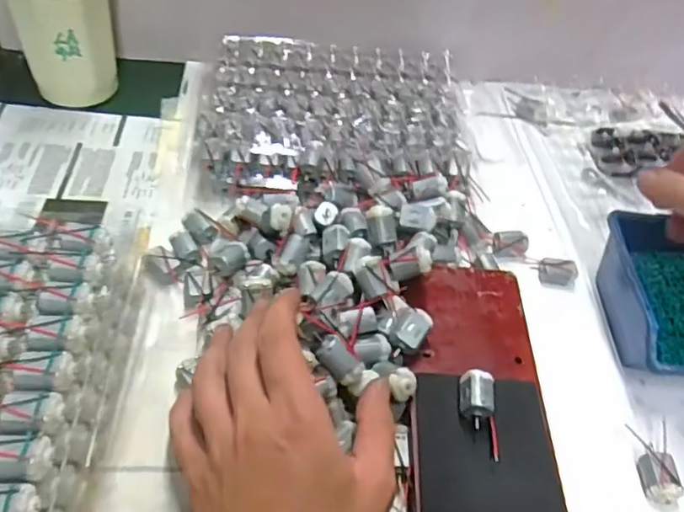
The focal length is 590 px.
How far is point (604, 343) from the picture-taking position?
1.412 ft

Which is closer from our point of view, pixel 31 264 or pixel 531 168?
pixel 31 264

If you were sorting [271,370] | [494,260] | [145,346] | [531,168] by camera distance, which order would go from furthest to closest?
[531,168] > [494,260] > [145,346] > [271,370]

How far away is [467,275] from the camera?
1.400 ft

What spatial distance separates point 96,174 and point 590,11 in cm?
48.7

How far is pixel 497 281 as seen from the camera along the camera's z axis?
1.393 ft

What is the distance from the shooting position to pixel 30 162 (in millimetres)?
488

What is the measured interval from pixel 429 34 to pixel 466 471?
0.436m

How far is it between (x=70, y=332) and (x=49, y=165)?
0.772ft

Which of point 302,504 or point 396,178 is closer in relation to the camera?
point 302,504

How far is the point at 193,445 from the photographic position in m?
0.307

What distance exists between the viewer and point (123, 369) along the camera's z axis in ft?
1.237

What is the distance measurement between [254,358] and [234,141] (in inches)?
9.08

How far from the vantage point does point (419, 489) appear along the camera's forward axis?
0.326 meters

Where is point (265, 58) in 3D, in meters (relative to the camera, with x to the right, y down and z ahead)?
(-0.072, -0.186, 0.558)

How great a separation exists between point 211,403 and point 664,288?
1.077ft

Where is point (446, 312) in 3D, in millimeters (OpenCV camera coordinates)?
(71, 38, 401)

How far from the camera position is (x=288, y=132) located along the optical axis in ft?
1.622

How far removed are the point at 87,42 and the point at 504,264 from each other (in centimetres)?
39.3

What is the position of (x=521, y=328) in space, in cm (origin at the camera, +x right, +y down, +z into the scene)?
(12.2, 4.9, 40.0)

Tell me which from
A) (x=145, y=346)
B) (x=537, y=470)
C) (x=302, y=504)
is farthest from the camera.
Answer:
(x=145, y=346)

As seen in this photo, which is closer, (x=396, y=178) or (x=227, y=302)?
(x=227, y=302)

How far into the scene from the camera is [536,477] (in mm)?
328
